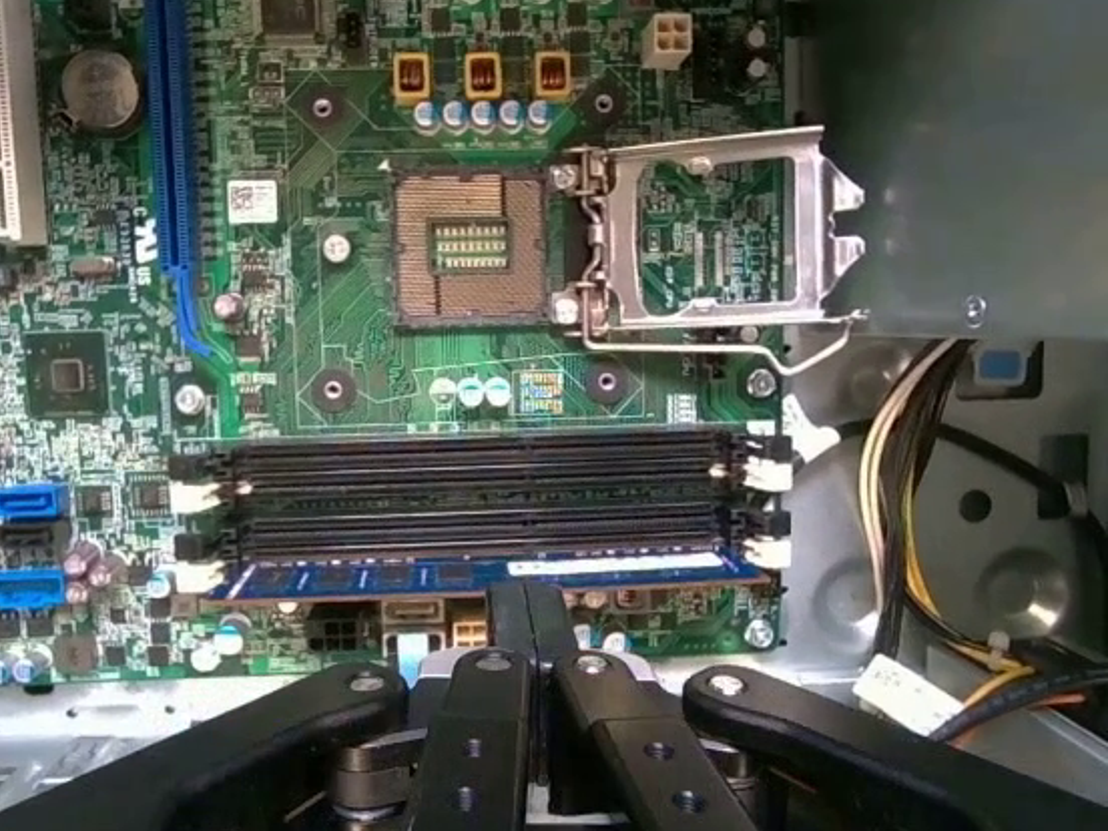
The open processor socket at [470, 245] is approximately 3.9 cm in width.
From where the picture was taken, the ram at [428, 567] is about 20.7 cm away.
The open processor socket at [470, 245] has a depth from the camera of 21.4 cm.
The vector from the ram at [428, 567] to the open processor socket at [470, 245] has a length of 8.6 cm.
